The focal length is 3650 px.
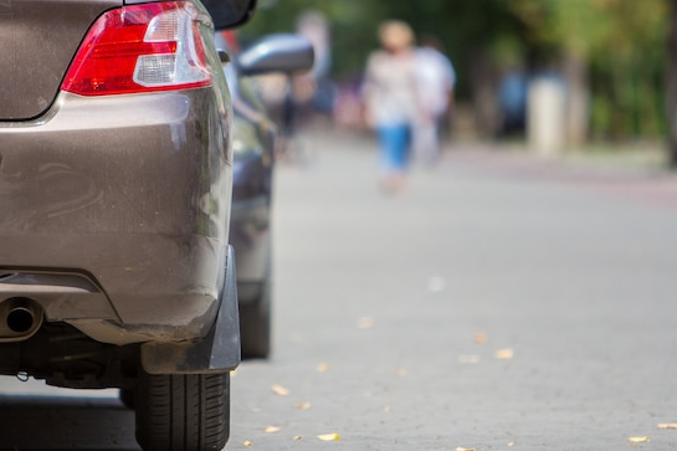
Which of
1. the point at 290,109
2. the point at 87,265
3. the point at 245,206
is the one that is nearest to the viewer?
the point at 87,265

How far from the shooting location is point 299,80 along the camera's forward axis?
78956mm

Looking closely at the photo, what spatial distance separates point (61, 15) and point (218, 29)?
300cm

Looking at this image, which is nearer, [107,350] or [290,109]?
[107,350]

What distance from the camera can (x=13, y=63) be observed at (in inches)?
362

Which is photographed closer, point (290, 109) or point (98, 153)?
point (98, 153)

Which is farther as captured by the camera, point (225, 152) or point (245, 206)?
point (245, 206)

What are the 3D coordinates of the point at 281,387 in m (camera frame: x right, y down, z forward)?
(-0.22, 0.62, 13.93)

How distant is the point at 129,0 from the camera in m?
9.27

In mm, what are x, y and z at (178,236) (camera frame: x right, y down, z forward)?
(-404, 28, 9209)

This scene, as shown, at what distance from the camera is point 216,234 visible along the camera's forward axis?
951 cm

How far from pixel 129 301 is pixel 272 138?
6.43 m

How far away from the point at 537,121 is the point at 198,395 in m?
66.9

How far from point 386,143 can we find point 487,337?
28003mm

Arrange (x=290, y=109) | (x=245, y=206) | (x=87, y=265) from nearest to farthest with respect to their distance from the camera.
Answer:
(x=87, y=265) → (x=245, y=206) → (x=290, y=109)

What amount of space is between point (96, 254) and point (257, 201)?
5.42m

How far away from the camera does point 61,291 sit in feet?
29.8

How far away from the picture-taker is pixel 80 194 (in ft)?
29.8

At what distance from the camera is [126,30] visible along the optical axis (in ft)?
30.4

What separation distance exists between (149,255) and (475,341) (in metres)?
7.68

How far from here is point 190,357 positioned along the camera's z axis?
9.71 m

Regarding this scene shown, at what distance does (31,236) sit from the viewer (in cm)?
900

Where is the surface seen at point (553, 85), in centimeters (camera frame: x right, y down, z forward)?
(446, -292, 7589)
